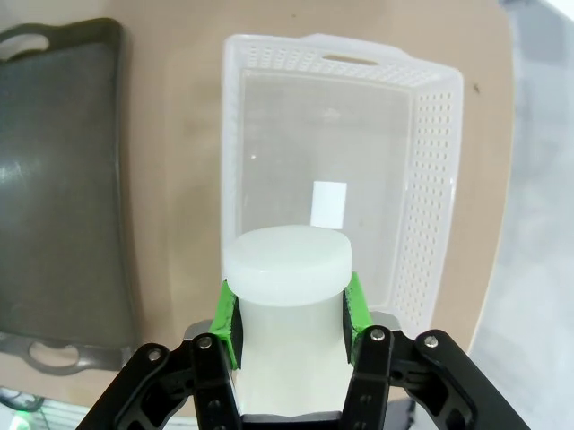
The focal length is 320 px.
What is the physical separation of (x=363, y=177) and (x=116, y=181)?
0.849 feet

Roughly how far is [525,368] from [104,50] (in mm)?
1543

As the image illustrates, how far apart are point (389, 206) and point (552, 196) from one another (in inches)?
35.23

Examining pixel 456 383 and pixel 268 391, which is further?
pixel 268 391

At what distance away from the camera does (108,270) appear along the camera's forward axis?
1.053 feet

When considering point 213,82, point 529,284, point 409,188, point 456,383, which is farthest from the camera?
point 529,284

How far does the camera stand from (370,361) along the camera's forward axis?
94mm

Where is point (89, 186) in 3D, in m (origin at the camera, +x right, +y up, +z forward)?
(-0.207, 0.037, 0.295)

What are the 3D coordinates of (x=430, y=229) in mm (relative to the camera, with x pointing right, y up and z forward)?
(147, -8, 317)

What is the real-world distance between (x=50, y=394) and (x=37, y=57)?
0.468 m

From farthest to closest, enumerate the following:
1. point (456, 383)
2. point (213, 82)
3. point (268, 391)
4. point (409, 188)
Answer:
1. point (409, 188)
2. point (213, 82)
3. point (268, 391)
4. point (456, 383)

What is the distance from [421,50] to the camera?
1.034 feet

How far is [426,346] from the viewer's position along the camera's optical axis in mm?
98

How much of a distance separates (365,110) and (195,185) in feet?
0.630

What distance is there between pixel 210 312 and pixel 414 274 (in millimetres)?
237

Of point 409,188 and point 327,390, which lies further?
point 409,188

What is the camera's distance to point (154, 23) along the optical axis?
267mm

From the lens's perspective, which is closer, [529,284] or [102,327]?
[102,327]

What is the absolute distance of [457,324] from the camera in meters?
0.426

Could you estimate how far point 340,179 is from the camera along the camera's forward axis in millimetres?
339

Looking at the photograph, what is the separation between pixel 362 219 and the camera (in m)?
0.355

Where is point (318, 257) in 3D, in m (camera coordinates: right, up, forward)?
(0.012, -0.013, 0.122)

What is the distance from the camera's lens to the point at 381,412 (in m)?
0.077
